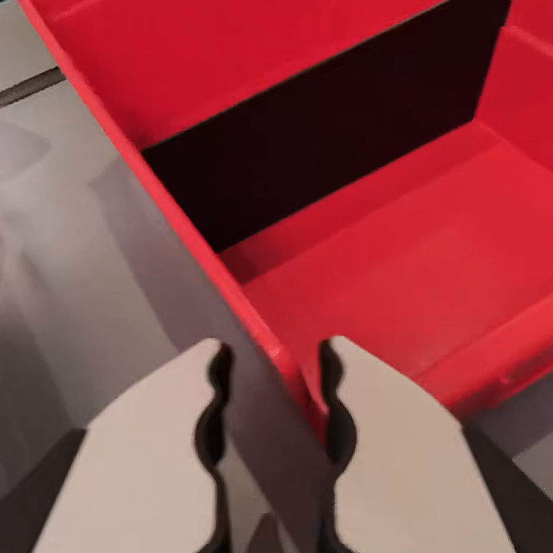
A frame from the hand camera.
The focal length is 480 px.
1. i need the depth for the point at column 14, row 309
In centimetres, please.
27.7
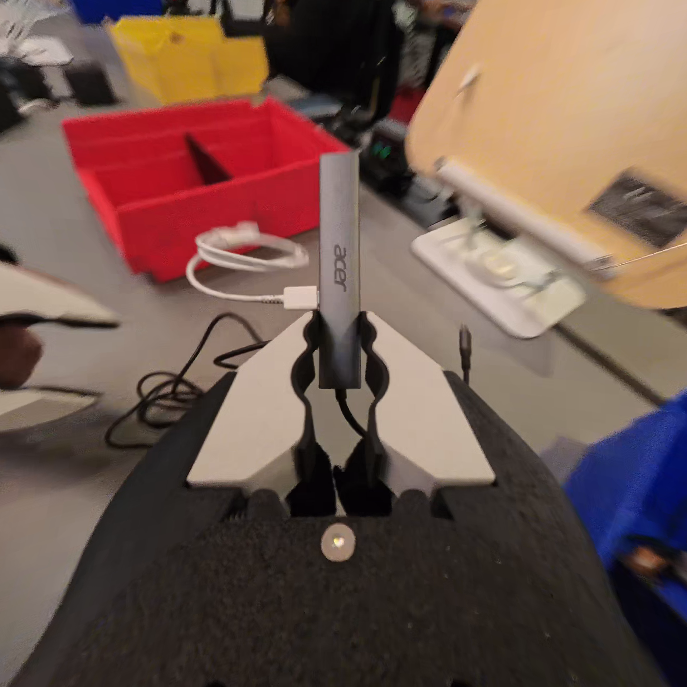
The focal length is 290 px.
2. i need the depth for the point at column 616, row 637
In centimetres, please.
4.3
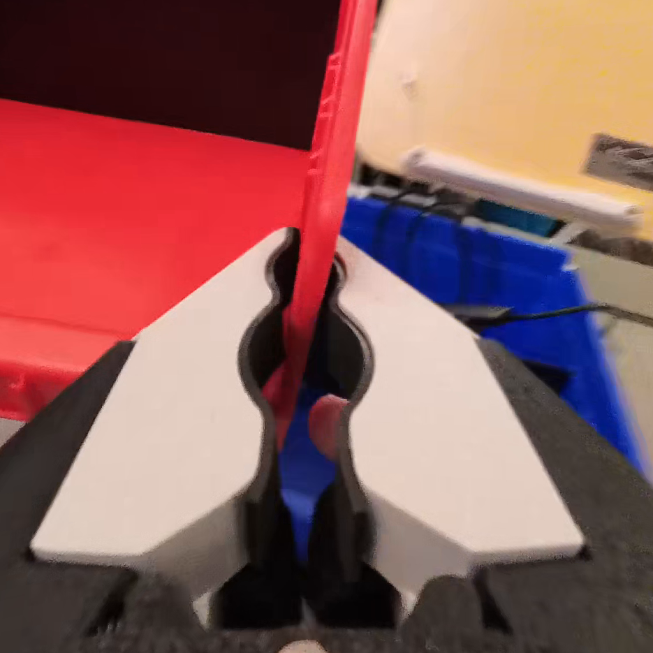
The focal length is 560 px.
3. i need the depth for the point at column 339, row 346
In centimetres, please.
10.5
